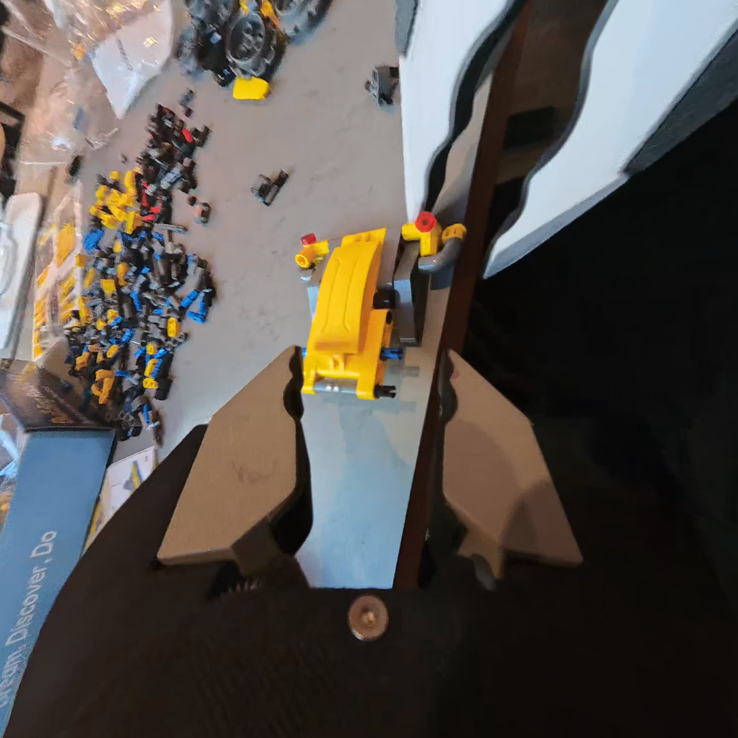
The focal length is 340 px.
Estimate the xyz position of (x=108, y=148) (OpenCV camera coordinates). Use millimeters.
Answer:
(-283, -238, 380)

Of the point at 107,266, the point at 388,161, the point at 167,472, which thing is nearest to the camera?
the point at 167,472

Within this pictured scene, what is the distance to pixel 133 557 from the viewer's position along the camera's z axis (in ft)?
0.20

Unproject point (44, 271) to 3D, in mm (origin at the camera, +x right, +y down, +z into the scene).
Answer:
(-410, -122, 436)

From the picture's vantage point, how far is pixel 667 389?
0.20m

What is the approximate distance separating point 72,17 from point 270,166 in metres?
0.35

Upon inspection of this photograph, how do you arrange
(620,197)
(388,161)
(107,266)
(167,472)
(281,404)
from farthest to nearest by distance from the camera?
(107,266) → (620,197) → (388,161) → (281,404) → (167,472)

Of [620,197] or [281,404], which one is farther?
[620,197]

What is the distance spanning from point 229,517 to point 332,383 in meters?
0.09

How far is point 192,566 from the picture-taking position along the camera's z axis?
5.9 cm

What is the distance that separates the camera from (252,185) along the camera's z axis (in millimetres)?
238

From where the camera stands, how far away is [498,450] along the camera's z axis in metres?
0.08

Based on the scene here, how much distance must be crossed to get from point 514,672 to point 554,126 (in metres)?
1.04

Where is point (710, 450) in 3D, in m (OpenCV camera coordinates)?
(0.190, 0.045, 0.183)

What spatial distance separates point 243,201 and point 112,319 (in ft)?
0.57

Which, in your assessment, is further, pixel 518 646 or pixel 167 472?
pixel 167 472

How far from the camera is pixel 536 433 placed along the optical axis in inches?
3.45

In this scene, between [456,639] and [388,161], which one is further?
[388,161]

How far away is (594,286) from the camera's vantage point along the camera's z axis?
0.22 meters

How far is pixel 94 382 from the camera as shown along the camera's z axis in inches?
12.40

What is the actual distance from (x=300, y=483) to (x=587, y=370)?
25.0cm

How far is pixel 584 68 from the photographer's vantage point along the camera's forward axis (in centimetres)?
8.8

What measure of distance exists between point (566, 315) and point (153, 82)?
0.44m
